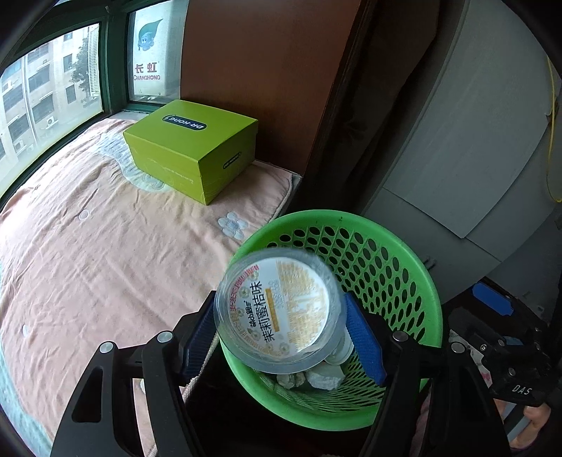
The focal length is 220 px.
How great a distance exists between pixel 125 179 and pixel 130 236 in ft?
0.492

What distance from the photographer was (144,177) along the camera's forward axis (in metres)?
0.333

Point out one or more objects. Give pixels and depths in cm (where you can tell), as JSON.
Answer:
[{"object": "clear plastic cup", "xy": [278, 309]}, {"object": "green box", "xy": [191, 151], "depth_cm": 25.1}, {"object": "green basket", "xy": [404, 260], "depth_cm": 27.1}]

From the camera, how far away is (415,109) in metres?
0.404

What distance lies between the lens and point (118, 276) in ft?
0.719

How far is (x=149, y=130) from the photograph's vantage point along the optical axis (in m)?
0.275

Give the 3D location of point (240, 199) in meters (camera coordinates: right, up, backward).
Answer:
(-0.062, 0.062, -0.332)

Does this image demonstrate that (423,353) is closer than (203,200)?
Yes

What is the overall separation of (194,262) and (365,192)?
606 millimetres

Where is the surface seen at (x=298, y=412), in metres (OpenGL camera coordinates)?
(0.015, -0.147, -0.139)

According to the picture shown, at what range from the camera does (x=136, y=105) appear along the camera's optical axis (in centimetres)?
53.0

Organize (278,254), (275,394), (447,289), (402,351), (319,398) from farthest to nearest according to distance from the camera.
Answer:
(447,289) > (319,398) > (275,394) > (278,254) > (402,351)

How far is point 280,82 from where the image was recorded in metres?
0.280

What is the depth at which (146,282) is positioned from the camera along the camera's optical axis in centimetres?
22.6

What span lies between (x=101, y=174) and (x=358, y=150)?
2.320 ft

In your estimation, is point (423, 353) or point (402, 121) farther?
point (402, 121)

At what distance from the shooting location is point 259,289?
0.109m
